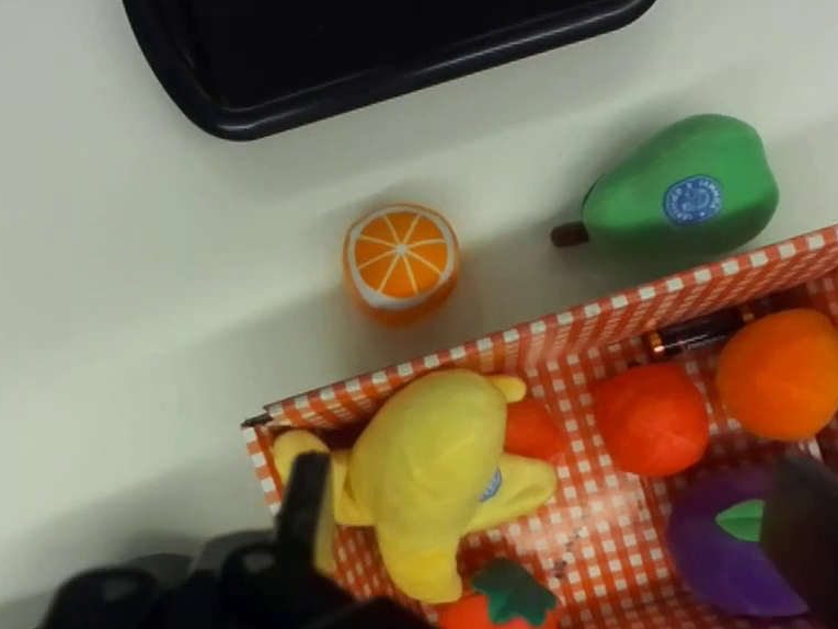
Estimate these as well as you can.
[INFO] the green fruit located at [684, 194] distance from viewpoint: 0.339 m
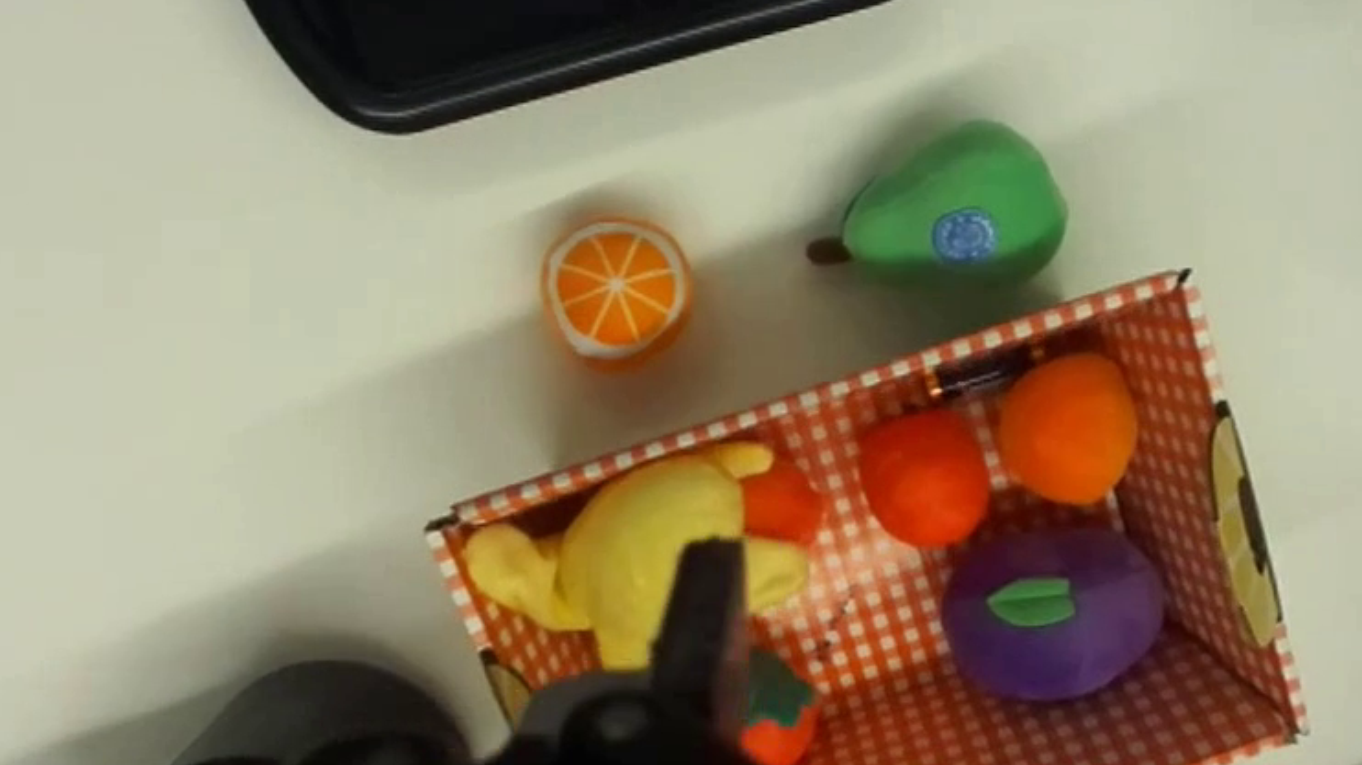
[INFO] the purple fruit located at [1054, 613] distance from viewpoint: 0.496 m
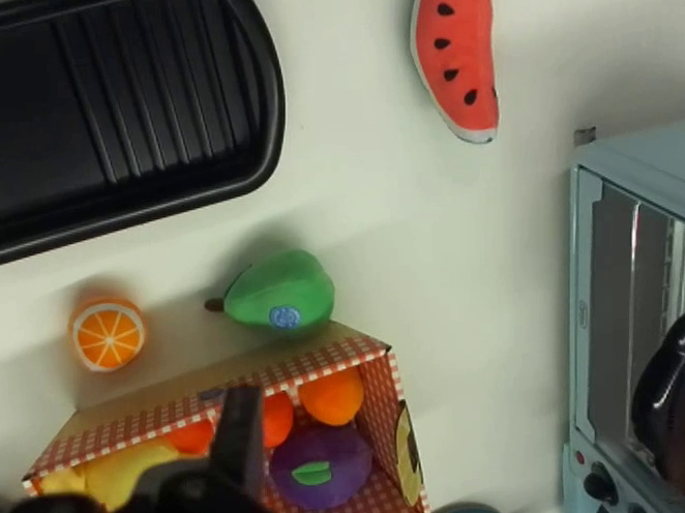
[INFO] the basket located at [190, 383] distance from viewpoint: 0.581 m
